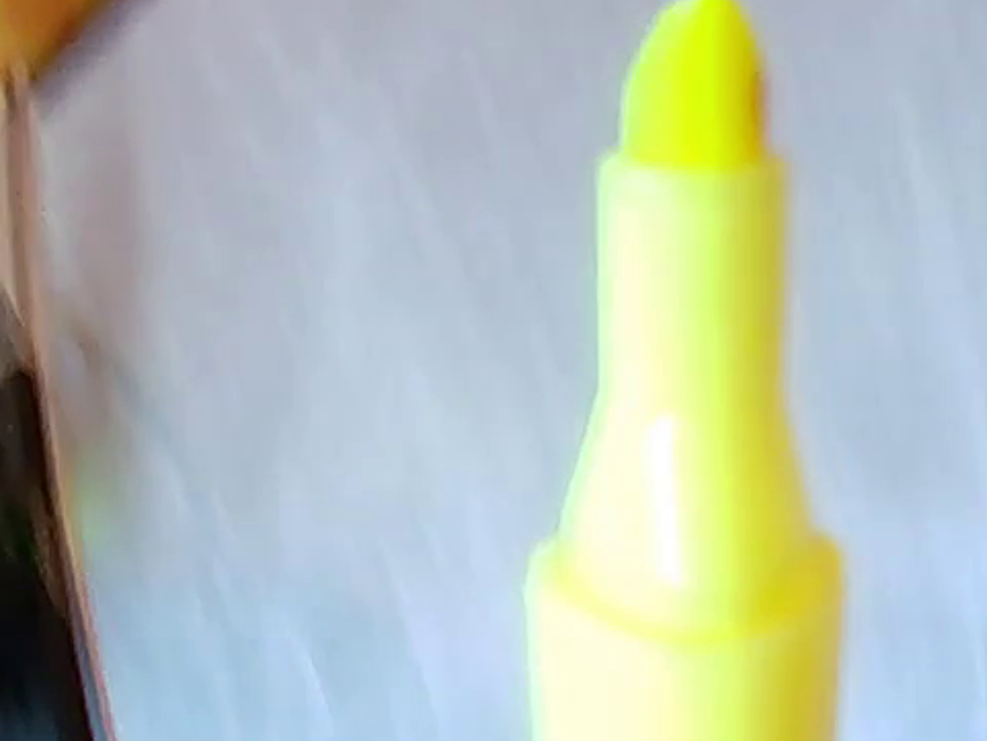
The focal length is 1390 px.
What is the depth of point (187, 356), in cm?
38.4
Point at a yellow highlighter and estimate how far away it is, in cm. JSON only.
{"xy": [682, 588], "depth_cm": 5.6}
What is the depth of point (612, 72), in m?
0.335
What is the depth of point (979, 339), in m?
0.237
